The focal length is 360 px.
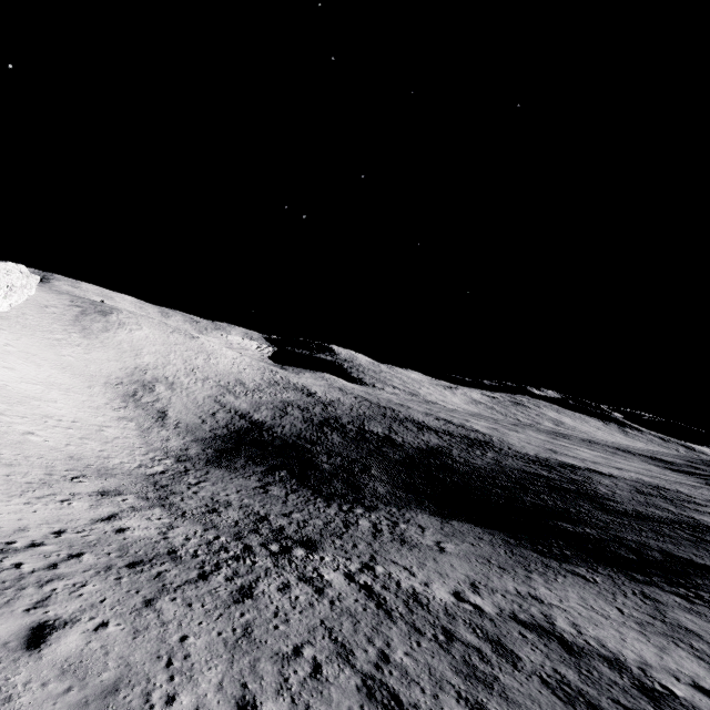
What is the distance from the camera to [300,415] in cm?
7062

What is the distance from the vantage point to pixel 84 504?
20594mm

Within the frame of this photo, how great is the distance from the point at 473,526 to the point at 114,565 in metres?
26.5

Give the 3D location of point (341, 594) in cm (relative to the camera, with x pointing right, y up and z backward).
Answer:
(-58, -1004, -1491)

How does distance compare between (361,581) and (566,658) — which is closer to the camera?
(566,658)

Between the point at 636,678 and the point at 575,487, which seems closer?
the point at 636,678

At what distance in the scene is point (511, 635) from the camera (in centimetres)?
1341

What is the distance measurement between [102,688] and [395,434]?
6341cm

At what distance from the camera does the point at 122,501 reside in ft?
75.8

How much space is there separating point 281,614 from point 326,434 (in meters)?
50.1

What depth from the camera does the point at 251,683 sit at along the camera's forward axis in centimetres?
853

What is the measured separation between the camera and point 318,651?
10398 millimetres

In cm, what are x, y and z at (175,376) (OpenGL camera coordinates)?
(-3511, -424, -6956)

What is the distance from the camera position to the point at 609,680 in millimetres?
11281

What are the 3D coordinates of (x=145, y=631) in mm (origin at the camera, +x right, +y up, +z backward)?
(-5739, -7596, -9742)

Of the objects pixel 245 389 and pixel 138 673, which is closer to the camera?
pixel 138 673

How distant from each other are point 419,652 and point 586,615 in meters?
10.0

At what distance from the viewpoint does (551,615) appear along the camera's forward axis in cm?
1570

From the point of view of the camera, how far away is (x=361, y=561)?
19.6 meters

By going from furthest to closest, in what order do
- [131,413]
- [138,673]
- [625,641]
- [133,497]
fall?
1. [131,413]
2. [133,497]
3. [625,641]
4. [138,673]

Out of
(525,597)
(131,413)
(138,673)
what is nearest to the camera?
(138,673)

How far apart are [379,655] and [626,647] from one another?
33.9 ft

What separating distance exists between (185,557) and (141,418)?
1664 inches
